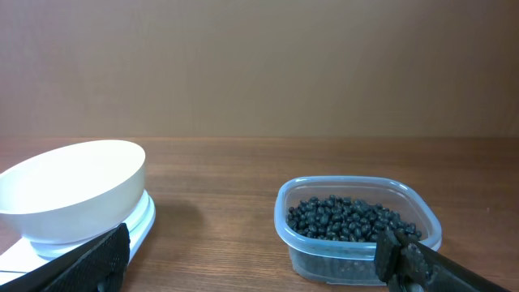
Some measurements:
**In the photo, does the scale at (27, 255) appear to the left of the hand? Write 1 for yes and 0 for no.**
1

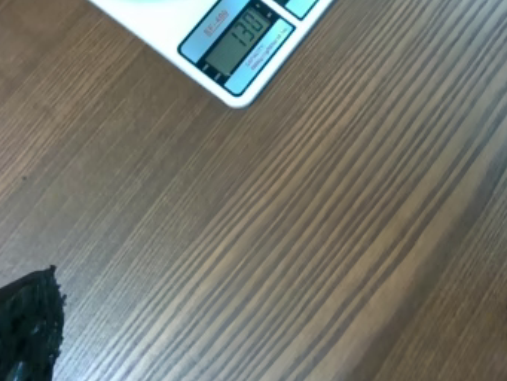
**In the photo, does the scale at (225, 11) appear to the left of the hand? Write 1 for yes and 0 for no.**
1

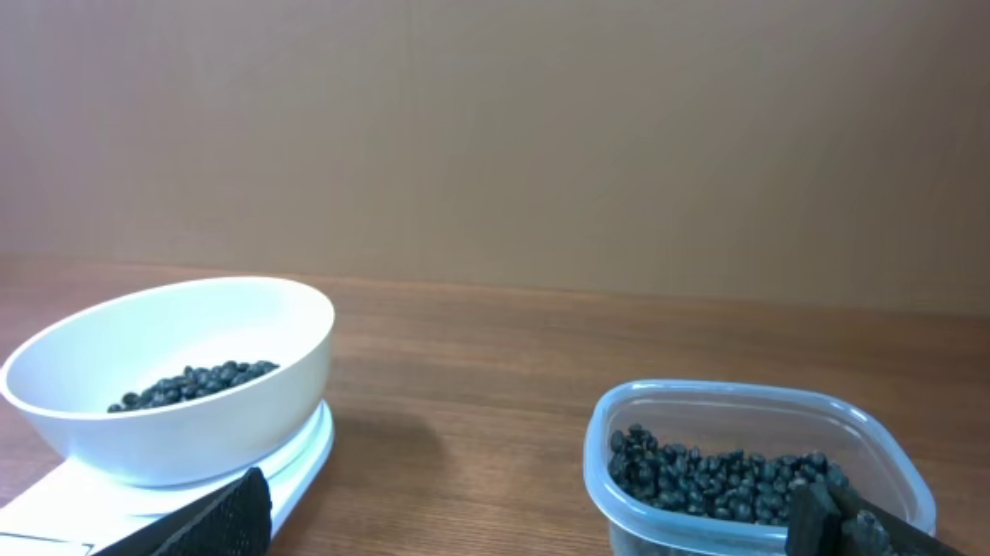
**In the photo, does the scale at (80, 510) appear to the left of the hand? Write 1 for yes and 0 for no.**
1

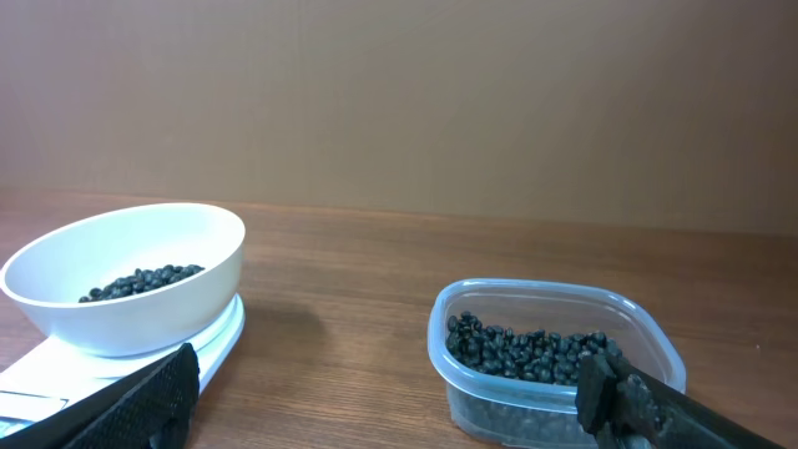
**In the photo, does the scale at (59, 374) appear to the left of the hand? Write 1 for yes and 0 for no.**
1

